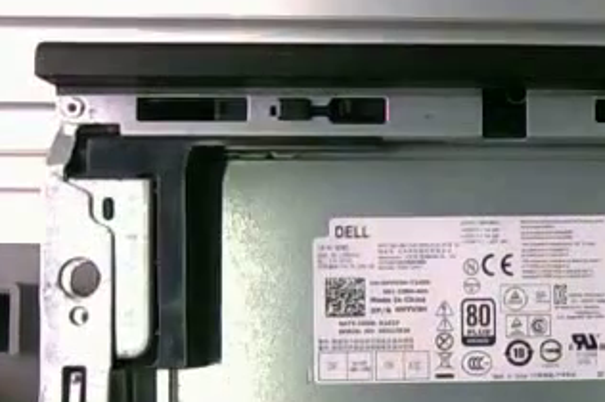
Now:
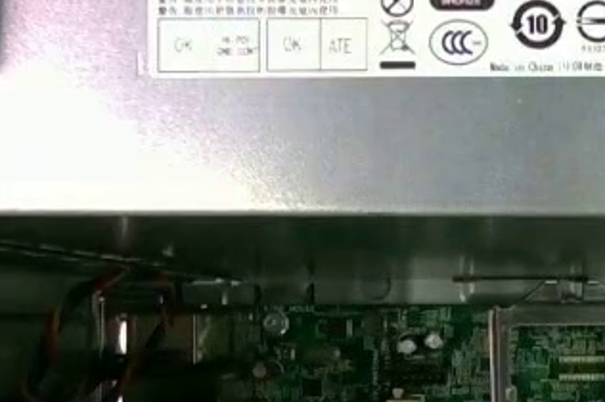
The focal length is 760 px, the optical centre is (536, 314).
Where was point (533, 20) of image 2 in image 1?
[516, 350]
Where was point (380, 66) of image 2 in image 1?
[435, 376]
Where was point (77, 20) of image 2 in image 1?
[276, 353]
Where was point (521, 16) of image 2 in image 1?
[510, 348]
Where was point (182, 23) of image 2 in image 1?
[331, 355]
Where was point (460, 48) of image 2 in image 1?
[477, 366]
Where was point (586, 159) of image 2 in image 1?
out of view
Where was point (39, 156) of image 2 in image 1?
out of view
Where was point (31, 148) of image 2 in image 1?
out of view
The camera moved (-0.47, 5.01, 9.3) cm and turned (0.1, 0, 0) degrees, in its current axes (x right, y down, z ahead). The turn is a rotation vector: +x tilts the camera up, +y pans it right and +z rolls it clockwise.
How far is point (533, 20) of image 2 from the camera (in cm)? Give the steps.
Match in image 1: (516, 350)
Lens distortion: small
Without the rotation = (516, 350) rotated by (-0.1, 0, 0) degrees = (516, 351)
Disparity in y = 351 − 20 = 331 px
Pixels from centre = 351 − 314 = 37 px
Depth = (focal length × move down − pixels from centre × move ahead) ÷ disparity = (760 × 5.01 − 37 × 9.3) ÷ 331 = (3807.6 − 344.1) ÷ 331 = 3463.5 ÷ 331 = 10.5 cm
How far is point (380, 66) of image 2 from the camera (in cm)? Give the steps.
Match in image 1: (435, 376)
Lens distortion: small
Without the rotation = (435, 376) rotated by (-0.1, 0, 0) degrees = (435, 377)
Disparity in y = 377 − 66 = 311 px
Pixels from centre = 377 − 314 = 63 px
Depth = (focal length × move down − pixels from centre × move ahead) ÷ disparity = (760 × 5.01 − 63 × 9.3) ÷ 311 = (3807.6 − 585.9) ÷ 311 = 3221.7 ÷ 311 = 10.4 cm
